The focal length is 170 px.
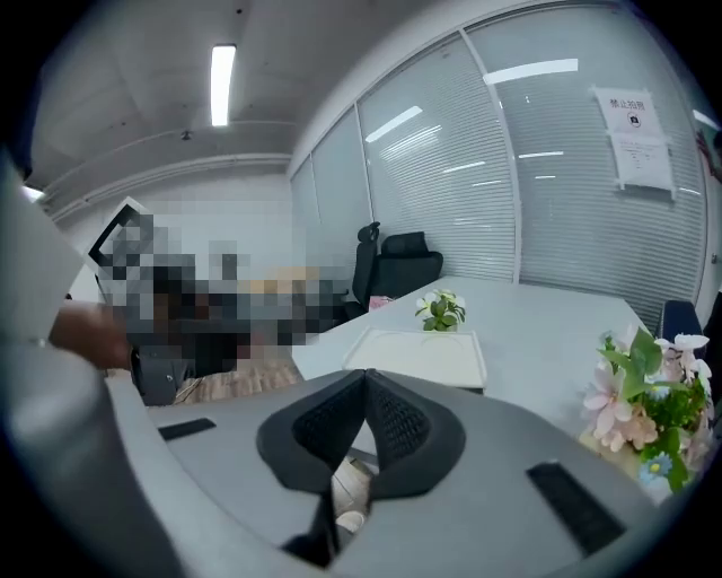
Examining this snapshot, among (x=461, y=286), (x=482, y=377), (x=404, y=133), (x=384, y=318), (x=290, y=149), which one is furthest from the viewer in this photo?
(x=290, y=149)

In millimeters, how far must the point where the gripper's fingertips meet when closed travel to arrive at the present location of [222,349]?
140

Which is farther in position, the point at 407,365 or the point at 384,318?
the point at 384,318

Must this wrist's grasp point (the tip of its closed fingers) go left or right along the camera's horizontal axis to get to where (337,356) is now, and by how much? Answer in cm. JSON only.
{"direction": "left", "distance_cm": 6.6}

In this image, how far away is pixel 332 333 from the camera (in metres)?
0.556

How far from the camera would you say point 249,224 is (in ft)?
9.025

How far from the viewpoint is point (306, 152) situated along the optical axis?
208.7 cm

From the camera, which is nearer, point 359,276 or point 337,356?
point 337,356

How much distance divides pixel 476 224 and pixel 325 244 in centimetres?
194.3

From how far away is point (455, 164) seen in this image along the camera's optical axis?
807 mm

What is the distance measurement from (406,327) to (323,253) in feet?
7.173

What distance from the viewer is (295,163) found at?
2.506 m

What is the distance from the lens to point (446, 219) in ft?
3.177

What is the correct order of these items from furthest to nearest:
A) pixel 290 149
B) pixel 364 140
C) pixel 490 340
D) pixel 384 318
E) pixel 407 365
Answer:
pixel 290 149 → pixel 364 140 → pixel 384 318 → pixel 490 340 → pixel 407 365

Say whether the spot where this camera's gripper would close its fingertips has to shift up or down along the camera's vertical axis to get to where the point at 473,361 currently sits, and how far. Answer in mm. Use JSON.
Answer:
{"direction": "down", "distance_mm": 73}

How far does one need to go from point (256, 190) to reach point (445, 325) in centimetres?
380.5

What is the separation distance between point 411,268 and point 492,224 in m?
0.552

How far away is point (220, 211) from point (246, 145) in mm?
1351

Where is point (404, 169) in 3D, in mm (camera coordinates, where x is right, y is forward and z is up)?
(284, 1077, 843)

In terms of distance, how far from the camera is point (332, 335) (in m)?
0.539

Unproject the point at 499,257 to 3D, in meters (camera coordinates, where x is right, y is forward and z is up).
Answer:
(0.732, 0.786, 0.156)

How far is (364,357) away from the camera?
0.311 metres

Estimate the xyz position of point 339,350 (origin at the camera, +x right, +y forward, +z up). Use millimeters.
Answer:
(-73, 459, -180)

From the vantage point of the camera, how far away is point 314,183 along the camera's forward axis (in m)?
2.164

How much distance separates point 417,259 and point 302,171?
251.0 centimetres

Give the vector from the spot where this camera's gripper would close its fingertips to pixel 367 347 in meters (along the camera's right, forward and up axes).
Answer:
(0.011, 0.235, -0.072)
